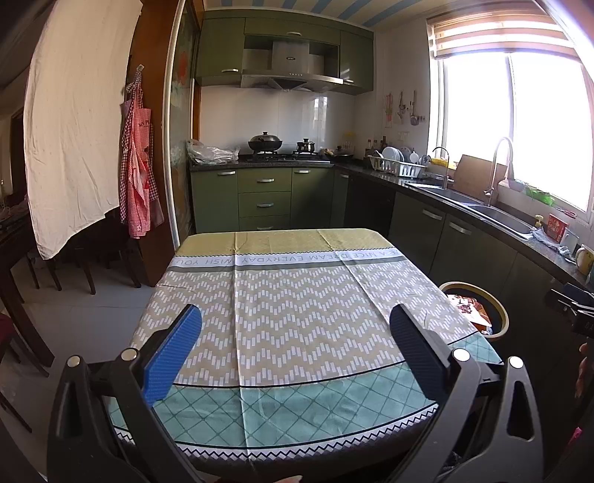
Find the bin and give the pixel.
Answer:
(501, 316)

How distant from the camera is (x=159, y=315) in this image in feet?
1.07

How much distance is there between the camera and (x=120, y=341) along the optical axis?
3.153 feet

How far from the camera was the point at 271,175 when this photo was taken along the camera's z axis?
189.0cm

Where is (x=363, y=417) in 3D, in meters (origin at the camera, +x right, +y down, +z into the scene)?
(0.078, 0.199, 0.196)

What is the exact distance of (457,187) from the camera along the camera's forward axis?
1.21 m

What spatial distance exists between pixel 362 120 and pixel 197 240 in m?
2.31

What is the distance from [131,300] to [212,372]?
1523mm

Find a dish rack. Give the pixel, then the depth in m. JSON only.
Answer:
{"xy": [399, 168], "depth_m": 1.469}

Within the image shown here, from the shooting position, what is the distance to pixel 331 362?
0.28m

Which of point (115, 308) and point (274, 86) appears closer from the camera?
point (115, 308)

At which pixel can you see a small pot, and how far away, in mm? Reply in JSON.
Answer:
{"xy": [306, 145], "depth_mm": 2066}

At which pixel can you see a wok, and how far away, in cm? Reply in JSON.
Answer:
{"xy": [266, 142], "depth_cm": 190.2}

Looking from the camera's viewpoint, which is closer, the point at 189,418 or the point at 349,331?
the point at 189,418

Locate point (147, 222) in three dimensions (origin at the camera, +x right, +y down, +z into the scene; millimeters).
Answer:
(-900, -124, 1186)

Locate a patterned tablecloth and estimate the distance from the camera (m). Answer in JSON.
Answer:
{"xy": [297, 316], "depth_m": 0.358}

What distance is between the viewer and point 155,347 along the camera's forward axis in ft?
0.23

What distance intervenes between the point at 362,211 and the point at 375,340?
1.39 meters

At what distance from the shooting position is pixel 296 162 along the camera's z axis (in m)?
1.92

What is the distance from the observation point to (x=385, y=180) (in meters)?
1.29

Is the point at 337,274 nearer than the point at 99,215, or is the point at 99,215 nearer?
the point at 337,274

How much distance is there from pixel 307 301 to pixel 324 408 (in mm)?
204
